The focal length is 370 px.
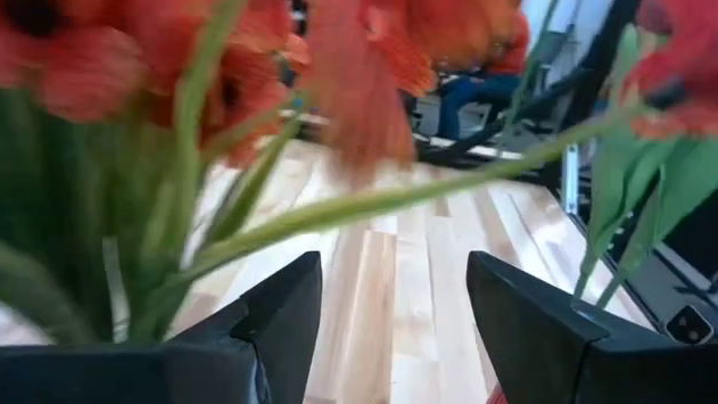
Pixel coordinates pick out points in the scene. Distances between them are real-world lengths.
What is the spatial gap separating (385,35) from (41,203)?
90 millimetres

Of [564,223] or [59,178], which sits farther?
[564,223]

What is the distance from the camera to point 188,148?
0.091m

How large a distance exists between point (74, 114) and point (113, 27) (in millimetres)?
18

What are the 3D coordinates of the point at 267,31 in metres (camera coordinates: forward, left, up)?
(0.090, 0.022, 0.042)

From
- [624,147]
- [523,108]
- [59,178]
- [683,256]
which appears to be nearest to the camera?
[59,178]

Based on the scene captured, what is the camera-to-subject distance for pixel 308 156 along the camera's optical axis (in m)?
0.707

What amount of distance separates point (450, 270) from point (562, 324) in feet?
1.390

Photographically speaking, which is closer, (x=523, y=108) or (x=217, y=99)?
(x=217, y=99)

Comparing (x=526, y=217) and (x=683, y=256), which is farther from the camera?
(x=683, y=256)

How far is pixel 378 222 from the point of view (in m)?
0.545

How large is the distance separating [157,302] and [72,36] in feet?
0.252

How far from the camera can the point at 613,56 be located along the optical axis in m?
0.654

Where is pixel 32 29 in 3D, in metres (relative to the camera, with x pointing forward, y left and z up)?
(0.065, 0.058, 0.030)

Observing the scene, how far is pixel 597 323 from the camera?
6.3cm

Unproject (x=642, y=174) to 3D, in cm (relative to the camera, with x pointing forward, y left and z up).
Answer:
(17.1, -13.3, 1.3)

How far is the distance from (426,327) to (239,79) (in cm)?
34.6

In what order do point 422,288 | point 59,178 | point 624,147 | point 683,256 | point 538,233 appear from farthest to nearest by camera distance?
point 683,256 → point 538,233 → point 422,288 → point 624,147 → point 59,178

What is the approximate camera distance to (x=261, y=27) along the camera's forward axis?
8.9 centimetres

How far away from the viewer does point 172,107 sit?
82mm

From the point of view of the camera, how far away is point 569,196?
703mm

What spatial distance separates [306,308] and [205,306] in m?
0.314

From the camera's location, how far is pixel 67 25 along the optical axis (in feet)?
0.217
